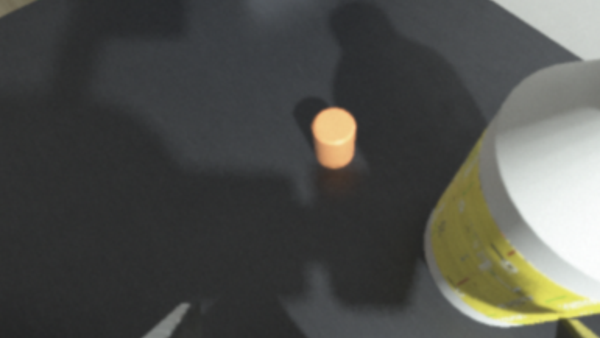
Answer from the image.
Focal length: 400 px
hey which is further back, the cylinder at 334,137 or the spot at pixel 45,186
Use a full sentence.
Between the cylinder at 334,137 and the spot at pixel 45,186, the greater distance from the camera belongs to the spot at pixel 45,186.
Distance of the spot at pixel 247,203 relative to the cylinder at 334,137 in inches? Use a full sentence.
From the cylinder at 334,137 to the spot at pixel 247,203 it is 2.1 in.
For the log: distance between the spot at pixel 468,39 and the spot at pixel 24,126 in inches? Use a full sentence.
The segment joining the spot at pixel 468,39 and the spot at pixel 24,126 has a length of 9.9 in.
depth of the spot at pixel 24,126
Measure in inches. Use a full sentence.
Measured from the camera, the spot at pixel 24,126 is 9.0 in away.
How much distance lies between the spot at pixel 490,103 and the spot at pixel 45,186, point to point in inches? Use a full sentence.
From the spot at pixel 490,103 to the spot at pixel 45,186 it is 9.1 in.
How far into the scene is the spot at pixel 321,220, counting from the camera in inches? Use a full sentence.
The estimated depth of the spot at pixel 321,220 from the camera is 7.6 in.
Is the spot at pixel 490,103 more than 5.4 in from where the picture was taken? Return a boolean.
true
